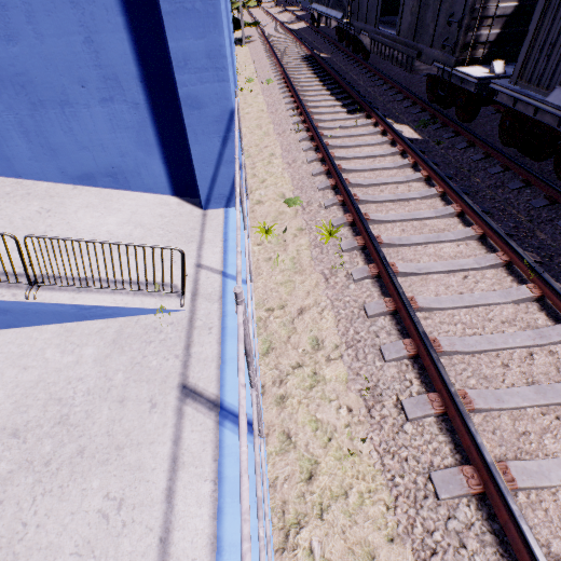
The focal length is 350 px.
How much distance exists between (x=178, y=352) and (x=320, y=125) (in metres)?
8.69

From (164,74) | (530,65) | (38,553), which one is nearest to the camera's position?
(38,553)

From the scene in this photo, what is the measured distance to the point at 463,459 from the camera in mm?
3448

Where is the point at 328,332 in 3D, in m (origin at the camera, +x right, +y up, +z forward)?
(0.67, -0.74, 4.86)

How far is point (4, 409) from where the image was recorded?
160 inches

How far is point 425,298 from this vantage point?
5.02 metres

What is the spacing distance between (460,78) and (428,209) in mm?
5090

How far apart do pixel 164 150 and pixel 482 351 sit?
6608 mm

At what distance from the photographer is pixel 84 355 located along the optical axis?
4642mm

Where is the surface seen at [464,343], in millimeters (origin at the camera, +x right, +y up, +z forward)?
(2336, -805, 4444)

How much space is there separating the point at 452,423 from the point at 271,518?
206 centimetres

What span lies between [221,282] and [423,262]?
132 inches

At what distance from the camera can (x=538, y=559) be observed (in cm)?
264

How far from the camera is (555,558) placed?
9.43 feet

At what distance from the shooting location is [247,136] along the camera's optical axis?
10889mm

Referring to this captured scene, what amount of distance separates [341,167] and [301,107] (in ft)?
16.1

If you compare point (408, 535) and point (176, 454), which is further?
point (176, 454)

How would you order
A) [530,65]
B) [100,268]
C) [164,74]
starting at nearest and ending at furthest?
1. [100,268]
2. [164,74]
3. [530,65]

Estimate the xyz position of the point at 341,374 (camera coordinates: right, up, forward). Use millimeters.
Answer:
(762, -1187, 4342)

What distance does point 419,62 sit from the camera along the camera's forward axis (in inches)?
454

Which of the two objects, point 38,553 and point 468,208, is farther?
point 468,208

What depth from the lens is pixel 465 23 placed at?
29.0 feet

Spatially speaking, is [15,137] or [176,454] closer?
[176,454]
